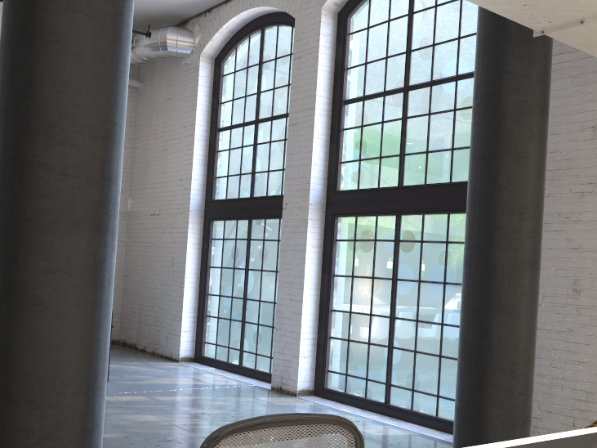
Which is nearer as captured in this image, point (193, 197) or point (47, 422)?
point (47, 422)

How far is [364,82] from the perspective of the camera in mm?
8655

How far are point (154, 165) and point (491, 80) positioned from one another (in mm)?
8322

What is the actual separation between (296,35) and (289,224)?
2413mm

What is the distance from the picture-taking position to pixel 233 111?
11.1 m

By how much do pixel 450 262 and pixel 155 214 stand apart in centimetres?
626

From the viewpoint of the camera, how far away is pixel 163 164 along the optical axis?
12.1 metres

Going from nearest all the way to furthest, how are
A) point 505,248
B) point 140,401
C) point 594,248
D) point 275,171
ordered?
point 505,248
point 594,248
point 140,401
point 275,171

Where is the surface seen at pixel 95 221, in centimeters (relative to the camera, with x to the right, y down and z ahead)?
(-83, -1, 303)

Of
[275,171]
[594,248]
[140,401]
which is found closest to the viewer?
[594,248]

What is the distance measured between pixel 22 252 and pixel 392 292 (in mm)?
5472

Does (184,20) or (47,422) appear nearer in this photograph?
(47,422)

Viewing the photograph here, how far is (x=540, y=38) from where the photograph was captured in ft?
16.0

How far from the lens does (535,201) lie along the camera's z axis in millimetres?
4819

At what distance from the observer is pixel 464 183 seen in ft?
23.6

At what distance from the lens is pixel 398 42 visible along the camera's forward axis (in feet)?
27.1

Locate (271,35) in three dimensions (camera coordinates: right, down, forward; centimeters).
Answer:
(-38, -266, 1040)

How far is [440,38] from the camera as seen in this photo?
773 centimetres

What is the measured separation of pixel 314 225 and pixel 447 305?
2.19 metres

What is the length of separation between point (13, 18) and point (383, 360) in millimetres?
5869

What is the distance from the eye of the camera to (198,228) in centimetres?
1132

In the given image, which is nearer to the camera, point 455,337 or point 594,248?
point 594,248

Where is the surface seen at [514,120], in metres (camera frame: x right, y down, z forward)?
(1.45, -0.69, 4.81)
